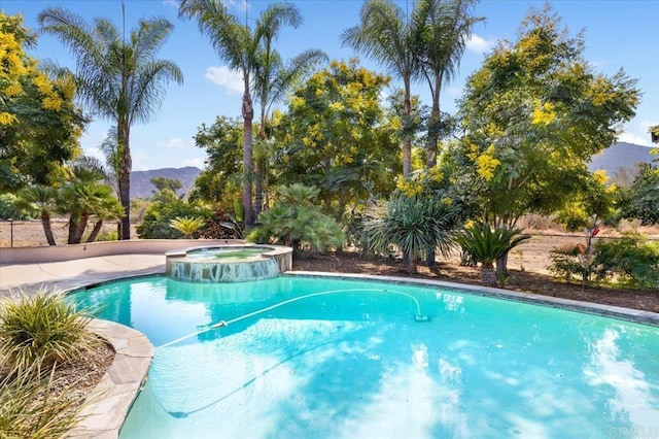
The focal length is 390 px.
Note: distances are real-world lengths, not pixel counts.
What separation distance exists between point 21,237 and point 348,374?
55.6 ft

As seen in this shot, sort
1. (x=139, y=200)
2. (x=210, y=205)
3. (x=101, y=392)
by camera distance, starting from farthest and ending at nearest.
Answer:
(x=139, y=200) > (x=210, y=205) > (x=101, y=392)

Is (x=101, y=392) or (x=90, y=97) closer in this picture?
(x=101, y=392)

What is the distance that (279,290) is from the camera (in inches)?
346

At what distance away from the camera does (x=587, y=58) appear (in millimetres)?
8812

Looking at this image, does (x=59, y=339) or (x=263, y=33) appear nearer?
(x=59, y=339)

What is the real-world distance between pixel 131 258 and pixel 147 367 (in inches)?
362

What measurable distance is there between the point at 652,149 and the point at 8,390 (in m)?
10.0

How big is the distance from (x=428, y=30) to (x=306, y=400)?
10.1 metres

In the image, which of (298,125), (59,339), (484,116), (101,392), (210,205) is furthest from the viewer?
(210,205)

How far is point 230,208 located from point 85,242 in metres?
6.44

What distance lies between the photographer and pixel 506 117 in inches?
341

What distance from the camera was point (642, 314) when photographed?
21.0 ft

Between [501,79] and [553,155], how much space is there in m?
2.19

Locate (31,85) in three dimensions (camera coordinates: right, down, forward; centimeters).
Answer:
(-868, -391, 1127)

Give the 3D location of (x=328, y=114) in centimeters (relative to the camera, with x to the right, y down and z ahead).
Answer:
(-2, -371, 1376)

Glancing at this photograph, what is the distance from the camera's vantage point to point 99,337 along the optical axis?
4.58 metres

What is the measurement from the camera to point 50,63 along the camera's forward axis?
12.5m

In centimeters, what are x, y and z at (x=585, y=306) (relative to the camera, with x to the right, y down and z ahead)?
(461, 157, 697)

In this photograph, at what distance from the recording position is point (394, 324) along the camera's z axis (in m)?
6.68

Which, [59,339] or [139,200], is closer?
[59,339]

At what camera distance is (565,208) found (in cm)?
976

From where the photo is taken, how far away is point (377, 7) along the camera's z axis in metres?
10.7
